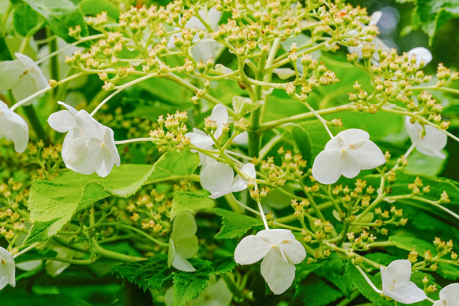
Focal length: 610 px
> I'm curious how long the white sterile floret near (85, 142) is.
3.2 centimetres
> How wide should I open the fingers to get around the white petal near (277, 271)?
1.7 centimetres
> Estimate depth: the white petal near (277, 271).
22.7 centimetres
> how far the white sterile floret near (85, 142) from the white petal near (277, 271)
8.5 centimetres
